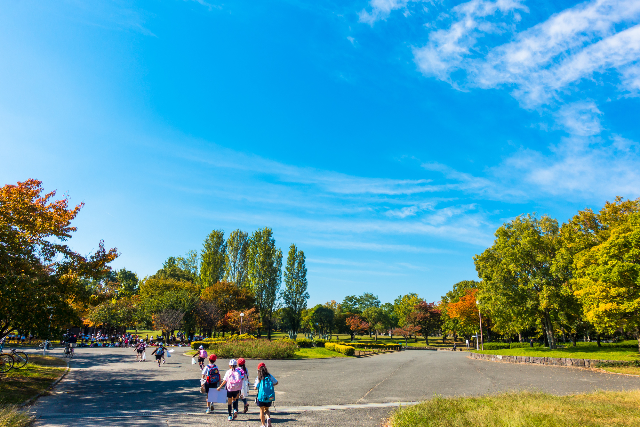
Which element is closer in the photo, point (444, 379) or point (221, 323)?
point (444, 379)

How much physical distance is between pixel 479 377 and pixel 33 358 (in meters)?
25.6

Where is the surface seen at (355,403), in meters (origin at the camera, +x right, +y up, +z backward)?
(1.16, -6.16, -10.63)

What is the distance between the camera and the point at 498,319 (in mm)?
34062

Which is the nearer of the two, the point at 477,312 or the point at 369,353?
the point at 369,353

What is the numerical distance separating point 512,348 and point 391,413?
120 ft

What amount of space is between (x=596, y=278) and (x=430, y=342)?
54.8 m

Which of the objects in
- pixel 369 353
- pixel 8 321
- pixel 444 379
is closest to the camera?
pixel 8 321

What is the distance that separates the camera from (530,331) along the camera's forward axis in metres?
57.8

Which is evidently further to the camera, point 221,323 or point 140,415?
point 221,323

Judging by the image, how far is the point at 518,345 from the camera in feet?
135

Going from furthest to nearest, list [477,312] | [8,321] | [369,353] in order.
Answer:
[477,312]
[369,353]
[8,321]

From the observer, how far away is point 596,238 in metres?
28.2

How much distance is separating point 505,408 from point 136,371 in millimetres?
17342

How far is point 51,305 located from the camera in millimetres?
12586

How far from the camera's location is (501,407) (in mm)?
8086

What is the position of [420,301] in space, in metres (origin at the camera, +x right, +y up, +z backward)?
(21.15, -18.42, -68.75)

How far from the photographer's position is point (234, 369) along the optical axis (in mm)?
8766

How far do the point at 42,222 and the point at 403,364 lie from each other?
24.1m

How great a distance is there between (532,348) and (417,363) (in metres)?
16.7

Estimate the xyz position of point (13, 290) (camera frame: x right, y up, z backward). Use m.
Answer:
(-9.94, -2.49, -10.61)

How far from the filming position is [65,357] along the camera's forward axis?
2252cm

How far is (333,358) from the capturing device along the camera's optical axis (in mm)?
29281
